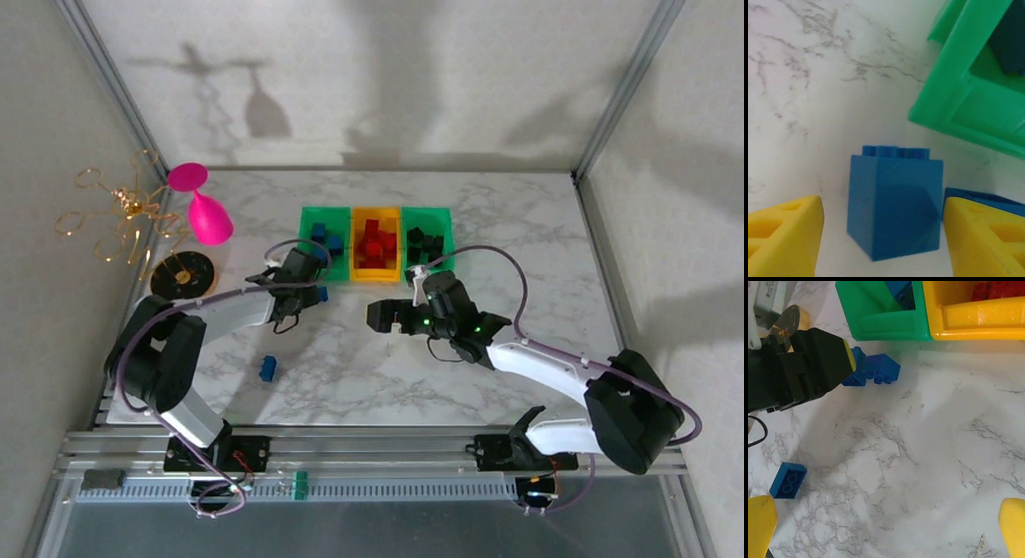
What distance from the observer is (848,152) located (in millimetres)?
121

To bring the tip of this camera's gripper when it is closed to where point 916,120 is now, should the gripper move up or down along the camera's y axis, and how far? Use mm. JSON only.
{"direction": "up", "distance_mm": 37}

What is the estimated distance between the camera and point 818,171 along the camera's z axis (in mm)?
119

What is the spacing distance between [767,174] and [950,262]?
110 millimetres

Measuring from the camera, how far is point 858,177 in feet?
0.346

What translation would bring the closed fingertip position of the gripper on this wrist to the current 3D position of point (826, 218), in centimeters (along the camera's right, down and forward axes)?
(-3.1, 1.3, 2.3)

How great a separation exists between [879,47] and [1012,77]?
80mm

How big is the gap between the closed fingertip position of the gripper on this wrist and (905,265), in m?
0.050

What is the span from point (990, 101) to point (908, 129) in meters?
0.050

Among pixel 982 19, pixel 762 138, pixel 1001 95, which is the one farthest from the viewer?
pixel 762 138

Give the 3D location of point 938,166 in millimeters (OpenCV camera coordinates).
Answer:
(22, 12, 97)

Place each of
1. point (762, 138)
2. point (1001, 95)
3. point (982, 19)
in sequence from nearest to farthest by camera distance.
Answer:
point (982, 19), point (1001, 95), point (762, 138)

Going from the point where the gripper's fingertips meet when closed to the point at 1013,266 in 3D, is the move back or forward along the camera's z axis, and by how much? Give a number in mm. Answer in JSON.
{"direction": "back", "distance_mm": 44}

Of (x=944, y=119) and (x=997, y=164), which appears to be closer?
(x=944, y=119)

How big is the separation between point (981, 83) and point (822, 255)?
0.367ft

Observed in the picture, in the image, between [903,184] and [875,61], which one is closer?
[903,184]

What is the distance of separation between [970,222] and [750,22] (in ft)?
0.460

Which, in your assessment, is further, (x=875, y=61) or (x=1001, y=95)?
(x=875, y=61)

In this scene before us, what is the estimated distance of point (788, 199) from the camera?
116 mm

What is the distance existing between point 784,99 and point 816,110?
0.018 m

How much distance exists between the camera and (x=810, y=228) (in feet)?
0.264

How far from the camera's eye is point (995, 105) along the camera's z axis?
8.7 cm

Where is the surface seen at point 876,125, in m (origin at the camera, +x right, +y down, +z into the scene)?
(-0.006, -0.007, 0.124)

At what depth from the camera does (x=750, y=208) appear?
113 mm

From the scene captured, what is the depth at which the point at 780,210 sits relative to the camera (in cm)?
7.7

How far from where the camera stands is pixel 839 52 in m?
0.123

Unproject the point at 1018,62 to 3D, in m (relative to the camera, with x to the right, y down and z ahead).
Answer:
(0.070, -0.040, 0.120)
